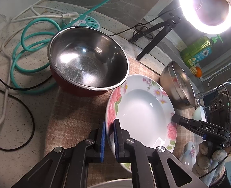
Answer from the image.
Weighing the point at [193, 85] against the point at [191, 100] for camera distance, the nearer is the point at [191, 100].
Seen from the camera, the point at [135, 87] lies at a depth of 7.1in.
The point at [121, 97] sits 6.1in from the camera.
The distance from the camera to the point at [121, 20] is 11.1in.
Between the point at [72, 54] and the point at [102, 12], the one lying at greater depth is the point at [102, 12].
The distance separating the point at [135, 87] and the point at [72, 54] is roughly 4.8in.
